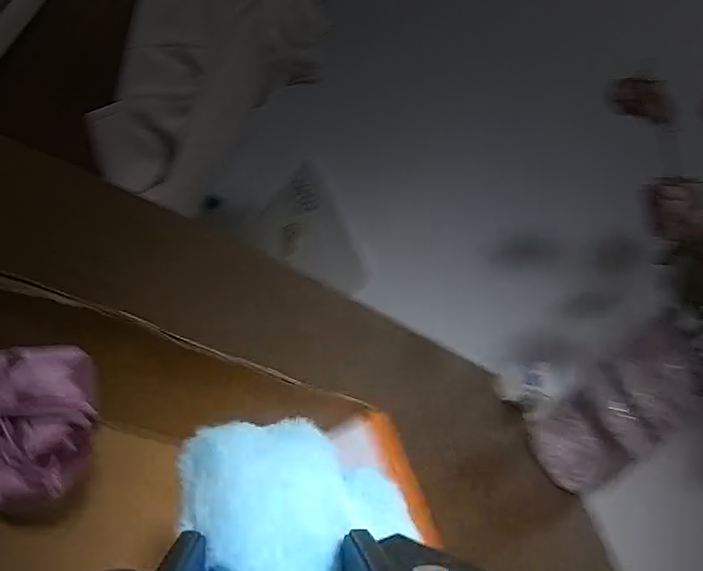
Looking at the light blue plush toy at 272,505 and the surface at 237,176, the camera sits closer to the light blue plush toy at 272,505.
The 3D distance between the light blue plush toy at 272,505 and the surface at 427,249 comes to 105.3 cm.
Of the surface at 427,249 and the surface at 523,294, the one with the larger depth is the surface at 427,249.
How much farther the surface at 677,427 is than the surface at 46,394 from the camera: 47.9 cm.
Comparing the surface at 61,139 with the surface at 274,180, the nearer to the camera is the surface at 61,139.
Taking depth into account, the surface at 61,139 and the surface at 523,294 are 76.9 cm apart.
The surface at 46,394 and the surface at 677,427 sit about 71.5 cm from each other.
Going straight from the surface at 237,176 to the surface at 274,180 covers 18.9 cm.
